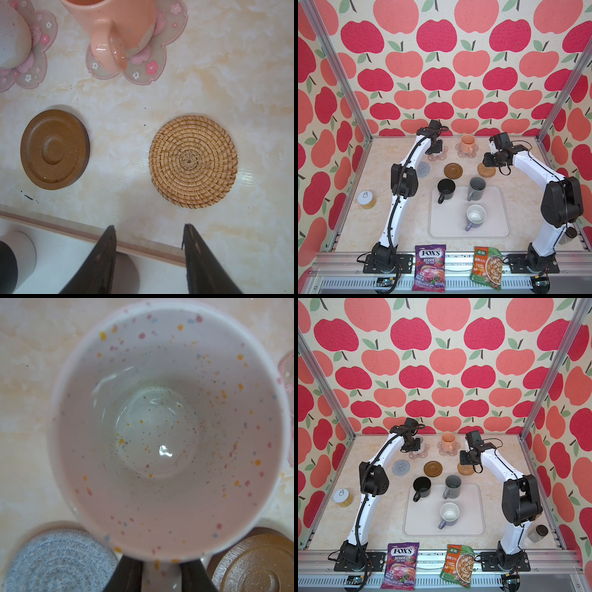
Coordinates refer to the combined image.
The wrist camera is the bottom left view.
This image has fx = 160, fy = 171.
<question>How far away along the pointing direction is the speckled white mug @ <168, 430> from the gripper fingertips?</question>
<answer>2.6 in from the fingertips.</answer>
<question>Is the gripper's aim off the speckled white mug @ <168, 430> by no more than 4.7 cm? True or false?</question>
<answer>true</answer>
